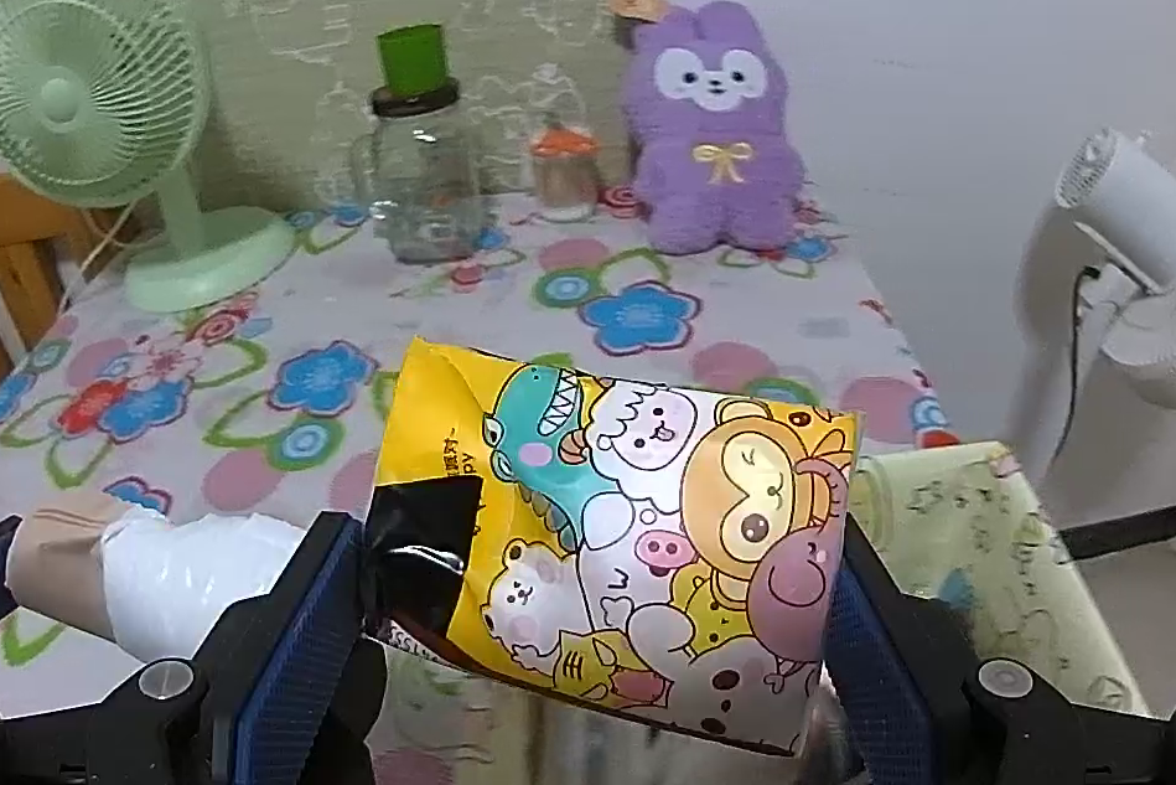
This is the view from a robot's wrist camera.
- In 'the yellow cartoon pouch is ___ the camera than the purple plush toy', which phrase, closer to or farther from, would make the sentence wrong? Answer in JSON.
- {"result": "farther from"}
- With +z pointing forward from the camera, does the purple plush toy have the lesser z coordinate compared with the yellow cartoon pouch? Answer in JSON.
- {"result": "no"}
